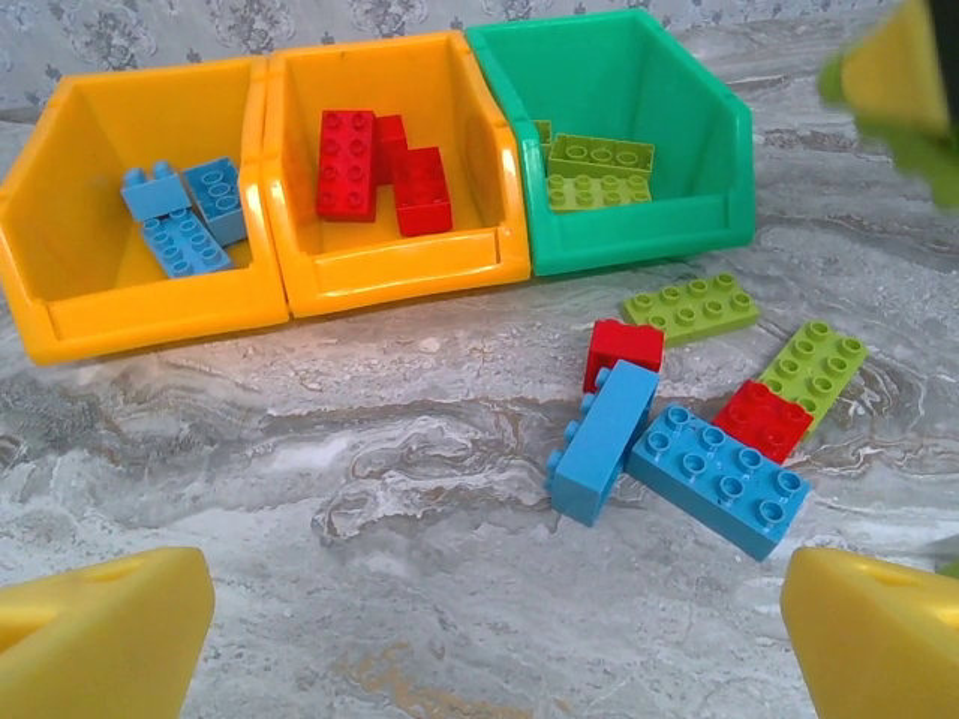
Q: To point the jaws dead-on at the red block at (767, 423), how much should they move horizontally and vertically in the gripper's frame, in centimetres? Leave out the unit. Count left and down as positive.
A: (-11.7, 6.0)
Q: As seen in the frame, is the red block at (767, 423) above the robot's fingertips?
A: yes
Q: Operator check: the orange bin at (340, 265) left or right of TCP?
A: left
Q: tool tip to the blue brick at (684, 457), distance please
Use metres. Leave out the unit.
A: 0.160
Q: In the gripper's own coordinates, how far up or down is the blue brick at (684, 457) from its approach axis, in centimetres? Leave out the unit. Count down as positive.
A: 6.4
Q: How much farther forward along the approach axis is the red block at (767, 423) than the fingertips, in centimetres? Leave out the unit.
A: 14.6
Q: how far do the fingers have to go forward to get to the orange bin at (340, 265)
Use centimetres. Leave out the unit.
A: 20.6
